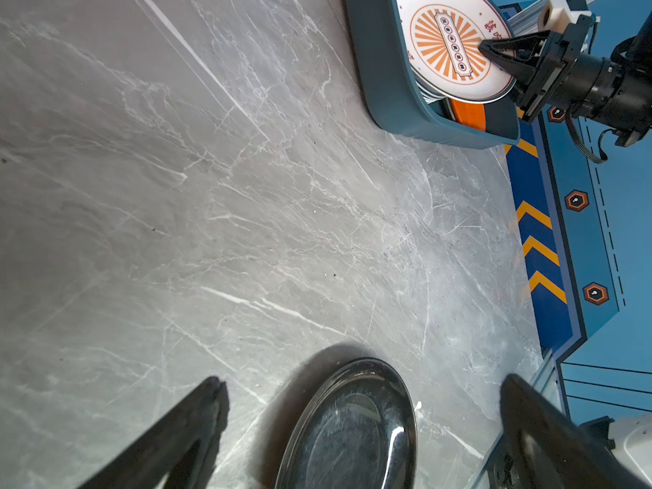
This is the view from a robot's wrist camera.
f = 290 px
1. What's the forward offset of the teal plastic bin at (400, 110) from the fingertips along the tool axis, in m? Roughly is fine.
0.24
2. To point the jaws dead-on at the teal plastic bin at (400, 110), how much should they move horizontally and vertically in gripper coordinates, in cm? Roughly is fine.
right 4, then up 6
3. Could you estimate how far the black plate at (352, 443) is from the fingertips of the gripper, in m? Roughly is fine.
0.19
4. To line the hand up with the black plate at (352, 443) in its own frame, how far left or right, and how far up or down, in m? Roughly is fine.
left 0.01, then down 0.17
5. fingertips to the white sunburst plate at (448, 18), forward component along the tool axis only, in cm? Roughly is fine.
37
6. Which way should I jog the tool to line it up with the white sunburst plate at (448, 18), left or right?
right
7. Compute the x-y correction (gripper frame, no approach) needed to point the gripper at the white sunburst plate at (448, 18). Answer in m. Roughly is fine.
right 0.11, then up 0.15
